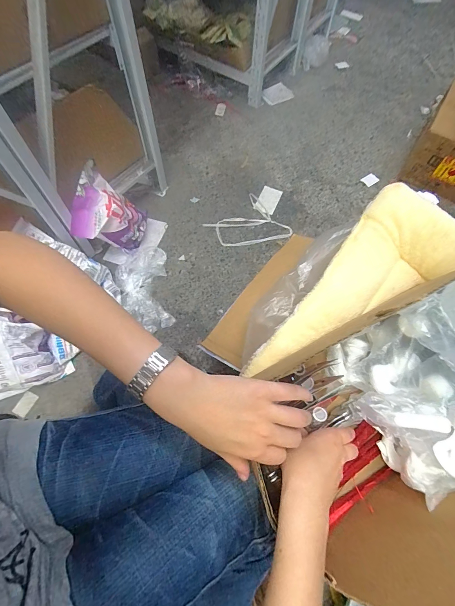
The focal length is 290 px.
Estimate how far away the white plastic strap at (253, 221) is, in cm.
106.2
